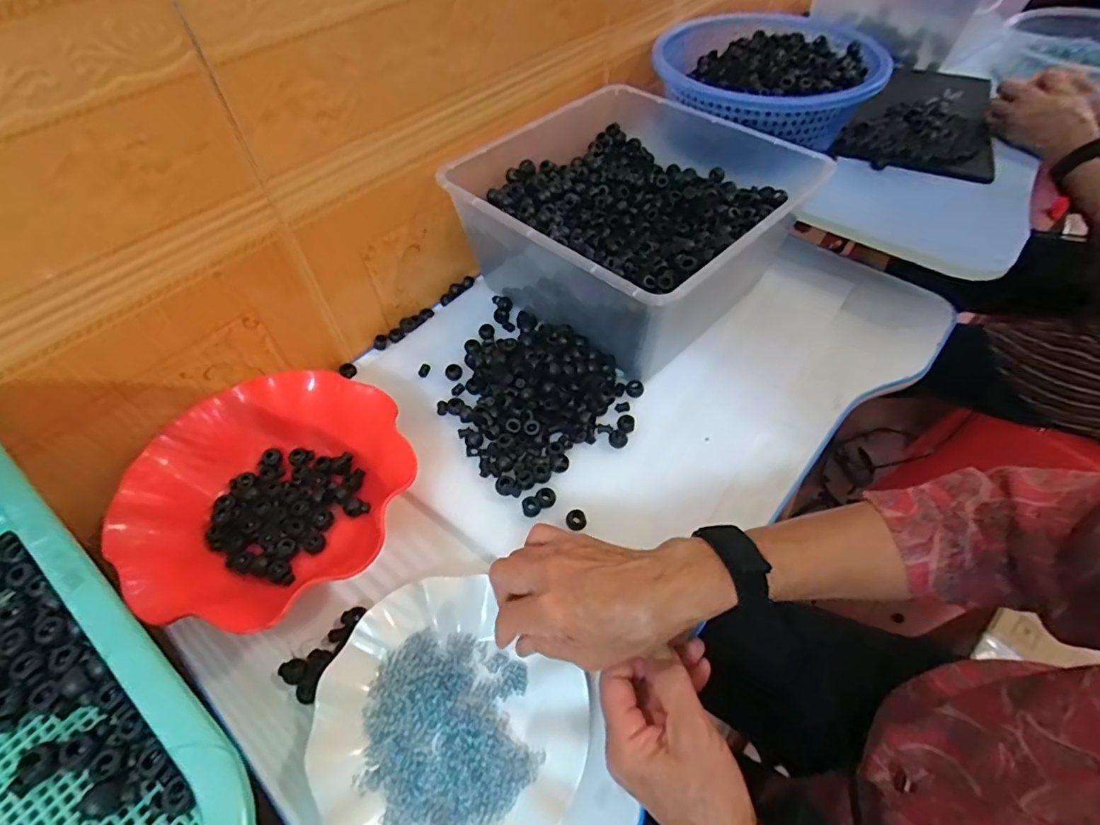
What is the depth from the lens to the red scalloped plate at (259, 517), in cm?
45.2
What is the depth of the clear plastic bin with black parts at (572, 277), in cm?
59.3
